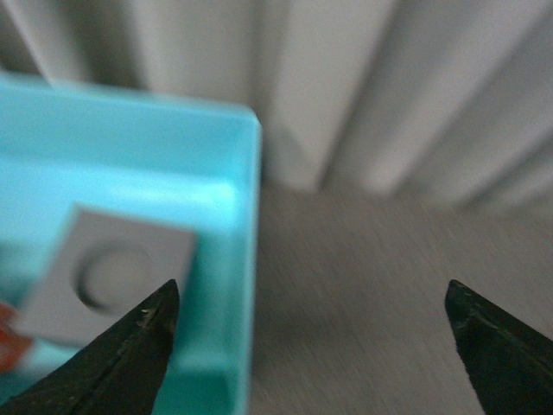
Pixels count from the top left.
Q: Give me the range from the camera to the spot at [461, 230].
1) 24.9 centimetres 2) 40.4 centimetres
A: 2) 40.4 centimetres
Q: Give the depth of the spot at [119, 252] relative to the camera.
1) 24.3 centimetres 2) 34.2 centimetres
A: 1) 24.3 centimetres
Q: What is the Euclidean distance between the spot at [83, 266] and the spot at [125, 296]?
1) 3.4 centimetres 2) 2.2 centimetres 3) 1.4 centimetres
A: 1) 3.4 centimetres
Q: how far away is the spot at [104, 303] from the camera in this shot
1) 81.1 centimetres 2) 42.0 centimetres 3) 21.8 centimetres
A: 3) 21.8 centimetres
